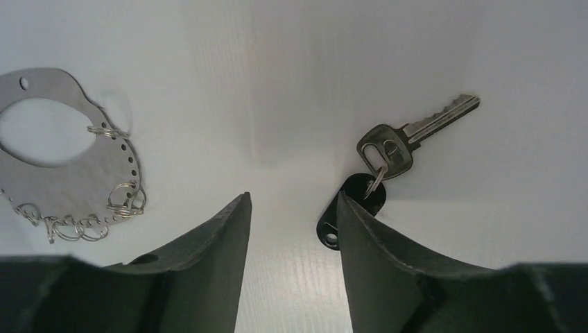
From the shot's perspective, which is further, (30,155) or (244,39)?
(30,155)

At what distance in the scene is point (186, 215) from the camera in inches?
7.70

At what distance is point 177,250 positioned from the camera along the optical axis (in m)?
0.079

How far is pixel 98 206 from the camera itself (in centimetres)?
22.2

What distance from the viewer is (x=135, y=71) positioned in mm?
172

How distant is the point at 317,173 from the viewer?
15.5cm

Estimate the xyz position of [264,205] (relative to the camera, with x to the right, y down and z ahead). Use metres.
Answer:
(-0.018, 0.022, 0.173)

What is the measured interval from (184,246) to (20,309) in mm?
54

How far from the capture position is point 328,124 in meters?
0.145

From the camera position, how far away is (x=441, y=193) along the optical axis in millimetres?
138

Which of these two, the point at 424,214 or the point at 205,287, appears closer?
the point at 205,287

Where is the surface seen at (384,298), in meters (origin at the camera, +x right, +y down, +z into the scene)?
(0.021, 0.031, 0.070)

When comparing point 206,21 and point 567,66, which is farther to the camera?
point 206,21

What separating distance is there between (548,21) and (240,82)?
128 mm

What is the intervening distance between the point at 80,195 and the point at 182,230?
9.2 centimetres

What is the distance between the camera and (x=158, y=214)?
0.669 feet

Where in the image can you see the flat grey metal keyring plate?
(69,184)

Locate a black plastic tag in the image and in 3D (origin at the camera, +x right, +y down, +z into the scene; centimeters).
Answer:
(358, 186), at (3.0, 1.0, 14.8)

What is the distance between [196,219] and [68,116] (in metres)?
0.115
